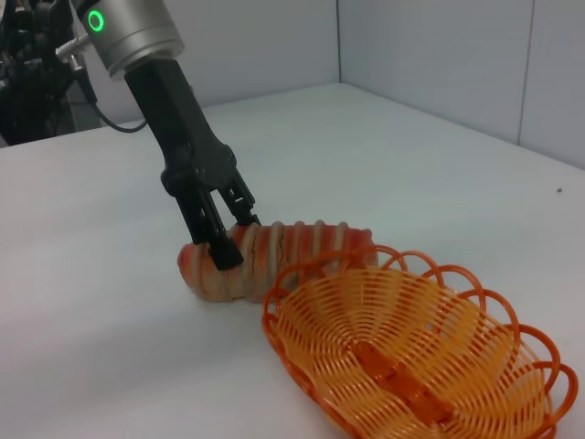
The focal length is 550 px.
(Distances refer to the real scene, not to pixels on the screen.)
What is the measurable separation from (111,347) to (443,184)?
351 millimetres

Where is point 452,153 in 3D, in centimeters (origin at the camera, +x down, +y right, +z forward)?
(-7.7, 17.6, 63.3)

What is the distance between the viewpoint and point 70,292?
0.440 meters

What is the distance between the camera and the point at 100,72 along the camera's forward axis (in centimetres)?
84.2

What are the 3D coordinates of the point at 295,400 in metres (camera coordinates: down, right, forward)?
(0.102, -0.002, 0.317)

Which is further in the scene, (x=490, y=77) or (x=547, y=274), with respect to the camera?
(x=490, y=77)

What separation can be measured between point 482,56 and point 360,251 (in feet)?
1.244

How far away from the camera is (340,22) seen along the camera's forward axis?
929mm

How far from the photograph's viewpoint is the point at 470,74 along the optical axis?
681 mm

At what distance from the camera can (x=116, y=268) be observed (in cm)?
46.6

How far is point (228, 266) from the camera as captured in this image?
1.270 feet

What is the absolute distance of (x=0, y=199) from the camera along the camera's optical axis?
625 millimetres

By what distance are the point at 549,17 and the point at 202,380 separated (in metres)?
0.480

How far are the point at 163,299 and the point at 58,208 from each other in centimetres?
24.0

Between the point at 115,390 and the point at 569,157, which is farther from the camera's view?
the point at 569,157

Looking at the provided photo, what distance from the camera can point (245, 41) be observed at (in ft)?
2.943

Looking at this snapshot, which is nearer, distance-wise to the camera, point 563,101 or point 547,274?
point 547,274

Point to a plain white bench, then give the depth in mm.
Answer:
[92, 367], 358 mm
